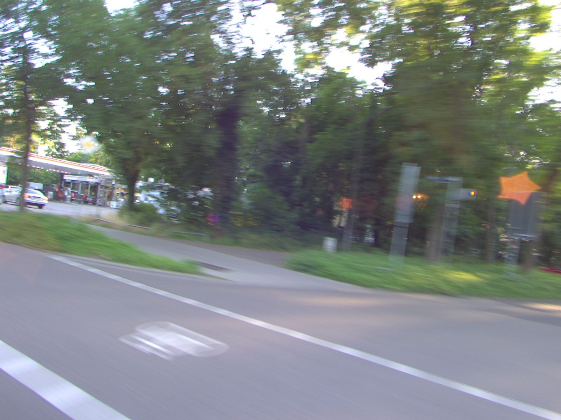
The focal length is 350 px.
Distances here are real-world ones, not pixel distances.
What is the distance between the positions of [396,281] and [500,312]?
2804mm

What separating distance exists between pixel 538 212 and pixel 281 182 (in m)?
15.0

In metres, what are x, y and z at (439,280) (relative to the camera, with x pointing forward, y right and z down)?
(12.21, 5.52, 2.38)

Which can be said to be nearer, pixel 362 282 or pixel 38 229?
pixel 38 229

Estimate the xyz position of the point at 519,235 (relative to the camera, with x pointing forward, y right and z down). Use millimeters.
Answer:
(15715, 10506, 1093)

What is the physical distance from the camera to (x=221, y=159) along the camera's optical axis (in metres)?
17.3

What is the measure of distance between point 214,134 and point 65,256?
790 cm

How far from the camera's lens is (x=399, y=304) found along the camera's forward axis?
28.5 feet

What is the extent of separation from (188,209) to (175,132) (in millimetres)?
4299

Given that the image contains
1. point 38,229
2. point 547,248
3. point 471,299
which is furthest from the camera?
point 547,248

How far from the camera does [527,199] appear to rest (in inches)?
617

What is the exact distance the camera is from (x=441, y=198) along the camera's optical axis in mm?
12976

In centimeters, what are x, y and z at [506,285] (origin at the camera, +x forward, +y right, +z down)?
(1425, 906, 293)

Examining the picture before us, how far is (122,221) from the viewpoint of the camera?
19945 millimetres

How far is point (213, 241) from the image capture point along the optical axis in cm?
1785

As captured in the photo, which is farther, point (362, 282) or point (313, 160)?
point (313, 160)

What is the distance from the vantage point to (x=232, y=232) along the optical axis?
61.6 ft

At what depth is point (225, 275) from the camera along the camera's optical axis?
903 cm

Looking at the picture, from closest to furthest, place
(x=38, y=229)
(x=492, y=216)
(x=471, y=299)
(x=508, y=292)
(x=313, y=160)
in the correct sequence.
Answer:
(x=38, y=229) < (x=471, y=299) < (x=508, y=292) < (x=313, y=160) < (x=492, y=216)

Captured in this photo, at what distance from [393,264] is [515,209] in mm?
7721

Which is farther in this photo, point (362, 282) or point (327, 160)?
point (327, 160)

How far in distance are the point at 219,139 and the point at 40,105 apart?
6.24 m

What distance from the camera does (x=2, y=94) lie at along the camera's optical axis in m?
11.8
